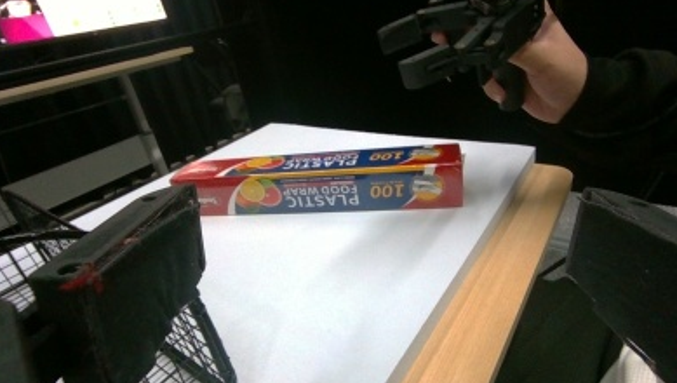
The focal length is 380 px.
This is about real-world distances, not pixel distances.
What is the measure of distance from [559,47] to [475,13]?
7.7cm

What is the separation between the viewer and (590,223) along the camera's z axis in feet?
0.265

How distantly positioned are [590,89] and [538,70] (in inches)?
1.96

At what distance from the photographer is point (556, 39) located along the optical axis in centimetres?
31.0

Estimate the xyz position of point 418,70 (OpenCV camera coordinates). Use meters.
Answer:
(0.062, -0.093, 0.287)

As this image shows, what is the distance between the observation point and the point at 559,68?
12.35 inches

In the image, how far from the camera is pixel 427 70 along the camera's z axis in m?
0.287

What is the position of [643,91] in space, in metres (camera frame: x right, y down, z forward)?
(0.265, -0.087, 0.317)

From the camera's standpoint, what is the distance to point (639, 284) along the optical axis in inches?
2.78

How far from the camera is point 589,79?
1.047 feet

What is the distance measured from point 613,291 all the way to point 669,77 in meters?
0.351

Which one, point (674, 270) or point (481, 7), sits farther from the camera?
point (481, 7)

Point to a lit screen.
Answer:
(67, 4)

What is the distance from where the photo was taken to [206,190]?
1.493ft

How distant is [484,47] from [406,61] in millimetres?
58

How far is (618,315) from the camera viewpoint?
7.6 cm

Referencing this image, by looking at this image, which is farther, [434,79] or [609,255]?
[434,79]

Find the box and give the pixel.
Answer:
(329, 181)
